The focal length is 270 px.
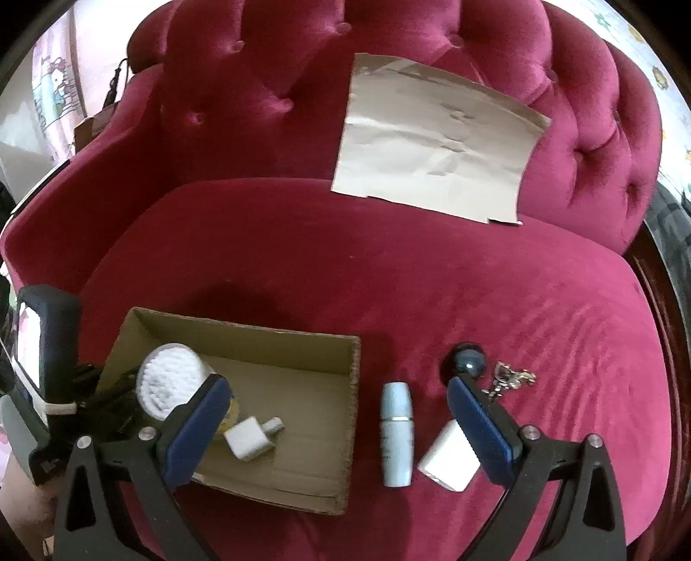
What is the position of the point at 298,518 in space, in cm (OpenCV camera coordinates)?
(-3.4, 17.5, 15.5)

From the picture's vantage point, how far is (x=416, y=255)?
1.013 ft

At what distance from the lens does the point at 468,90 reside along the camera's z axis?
248mm

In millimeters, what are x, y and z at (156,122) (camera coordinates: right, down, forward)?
(-386, -367, 358)

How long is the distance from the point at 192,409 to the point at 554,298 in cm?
38.6

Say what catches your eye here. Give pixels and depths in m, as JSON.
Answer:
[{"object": "pale blue tube", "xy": [395, 434], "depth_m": 0.182}, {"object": "white rectangular block", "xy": [447, 459], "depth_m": 0.165}, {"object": "metal key clip", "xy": [510, 378], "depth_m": 0.213}, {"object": "white charger plug", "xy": [250, 437], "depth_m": 0.169}, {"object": "dark ball", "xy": [469, 362], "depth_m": 0.196}, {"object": "open cardboard box", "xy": [242, 332], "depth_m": 0.187}]

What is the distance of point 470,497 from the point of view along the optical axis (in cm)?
16.0

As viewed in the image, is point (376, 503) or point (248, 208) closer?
point (376, 503)

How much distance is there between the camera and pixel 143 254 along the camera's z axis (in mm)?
322

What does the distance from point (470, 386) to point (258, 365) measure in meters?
0.19

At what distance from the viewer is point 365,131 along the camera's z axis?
0.34m

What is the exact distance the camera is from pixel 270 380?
222 millimetres

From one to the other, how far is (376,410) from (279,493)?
0.350 feet

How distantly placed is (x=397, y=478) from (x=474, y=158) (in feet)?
1.42

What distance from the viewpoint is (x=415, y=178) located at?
14.45 inches

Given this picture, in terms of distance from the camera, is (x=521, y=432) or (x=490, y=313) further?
(x=490, y=313)

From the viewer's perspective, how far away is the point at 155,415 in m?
0.13

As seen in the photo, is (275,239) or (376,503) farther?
(275,239)
